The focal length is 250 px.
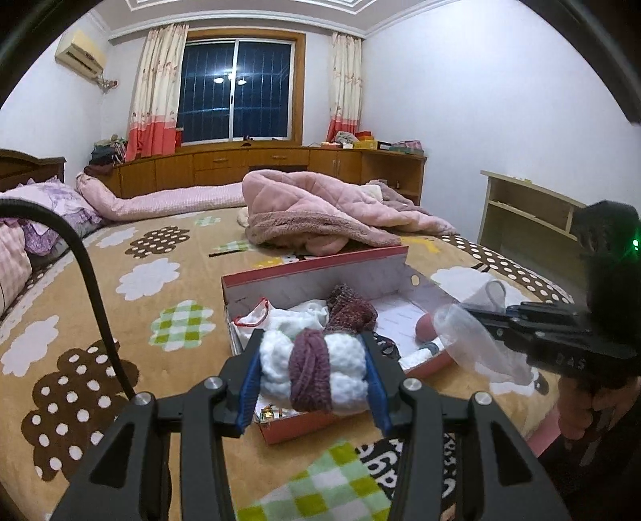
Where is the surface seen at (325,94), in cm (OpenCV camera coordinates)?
(19.7, -217.2, 238.3)

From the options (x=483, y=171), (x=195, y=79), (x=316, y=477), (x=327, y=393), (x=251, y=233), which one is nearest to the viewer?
(x=327, y=393)

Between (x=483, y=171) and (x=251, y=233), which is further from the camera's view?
(x=483, y=171)

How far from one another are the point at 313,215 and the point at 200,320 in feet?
1.08

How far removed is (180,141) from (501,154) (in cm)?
300.8

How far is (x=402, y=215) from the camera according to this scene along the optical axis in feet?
2.29

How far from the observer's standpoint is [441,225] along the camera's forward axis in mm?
739

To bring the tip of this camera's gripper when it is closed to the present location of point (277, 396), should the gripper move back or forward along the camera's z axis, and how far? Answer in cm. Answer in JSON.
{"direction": "back", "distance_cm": 4.2}

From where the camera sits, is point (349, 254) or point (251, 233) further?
point (251, 233)

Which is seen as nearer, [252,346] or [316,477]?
[252,346]

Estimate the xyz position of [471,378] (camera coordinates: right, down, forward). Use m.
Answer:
(0.204, 0.131, 0.239)

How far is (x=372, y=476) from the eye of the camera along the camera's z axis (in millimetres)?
152

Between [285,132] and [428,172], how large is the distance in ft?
5.74

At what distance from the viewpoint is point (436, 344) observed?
0.25 meters

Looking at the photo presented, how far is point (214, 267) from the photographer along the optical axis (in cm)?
50.4

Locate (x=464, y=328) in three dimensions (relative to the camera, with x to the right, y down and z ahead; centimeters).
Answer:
(10.4, 3.7, 13.8)

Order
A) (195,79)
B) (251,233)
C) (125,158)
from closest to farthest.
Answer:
(251,233), (125,158), (195,79)

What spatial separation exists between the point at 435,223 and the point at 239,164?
1.97m

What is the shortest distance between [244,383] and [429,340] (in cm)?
27.1

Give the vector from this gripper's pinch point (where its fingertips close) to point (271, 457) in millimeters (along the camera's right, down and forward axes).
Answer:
(-33, 127, 39)

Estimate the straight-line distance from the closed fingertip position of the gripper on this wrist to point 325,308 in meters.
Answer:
0.19

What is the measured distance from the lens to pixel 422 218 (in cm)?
71.7

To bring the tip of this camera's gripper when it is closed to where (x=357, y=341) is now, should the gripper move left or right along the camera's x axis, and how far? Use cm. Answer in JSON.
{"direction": "right", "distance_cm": 2.1}

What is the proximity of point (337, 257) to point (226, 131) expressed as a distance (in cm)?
281.5

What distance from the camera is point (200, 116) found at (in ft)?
7.22

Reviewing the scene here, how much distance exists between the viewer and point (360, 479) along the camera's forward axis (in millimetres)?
149

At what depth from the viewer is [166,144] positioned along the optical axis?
6.192 feet
